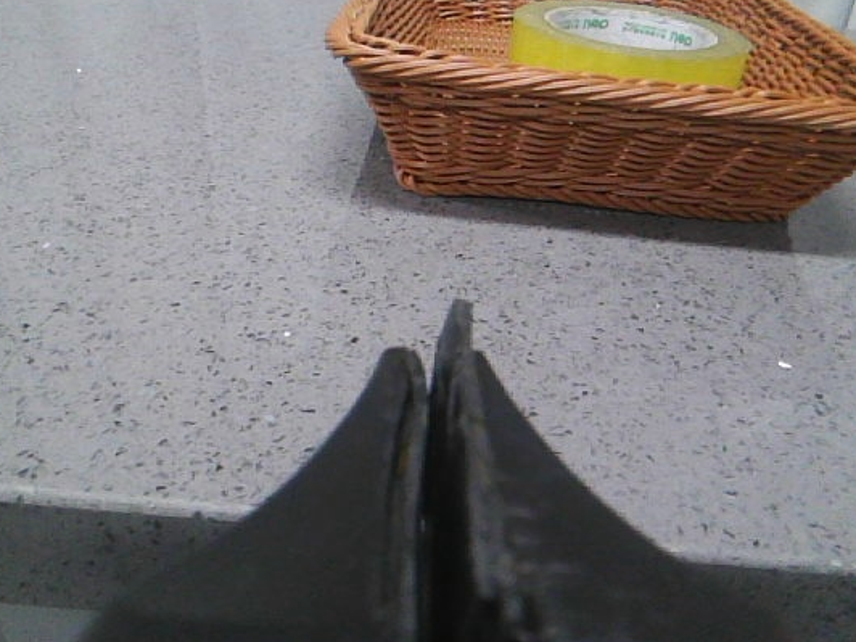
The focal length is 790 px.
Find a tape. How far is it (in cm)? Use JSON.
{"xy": [570, 36], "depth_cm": 34.5}
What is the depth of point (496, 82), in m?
0.282
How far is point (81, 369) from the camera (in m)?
0.223
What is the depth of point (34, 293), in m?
0.253
